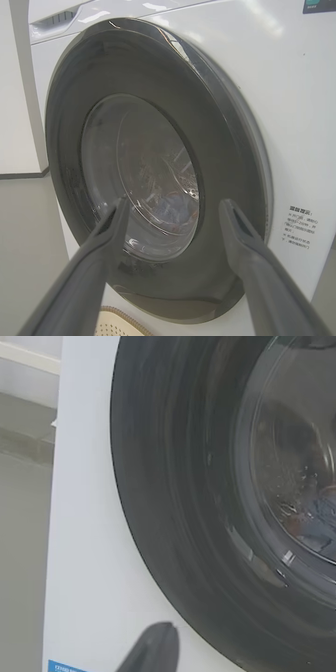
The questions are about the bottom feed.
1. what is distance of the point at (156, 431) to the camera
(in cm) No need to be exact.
about 41 centimeters
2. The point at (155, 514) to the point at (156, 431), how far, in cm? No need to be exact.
about 7 centimeters
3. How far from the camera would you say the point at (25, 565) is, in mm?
about 989 millimeters
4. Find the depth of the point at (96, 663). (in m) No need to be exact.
about 0.55 meters
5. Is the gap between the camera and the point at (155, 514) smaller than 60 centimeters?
yes
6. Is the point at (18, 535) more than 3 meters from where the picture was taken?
no
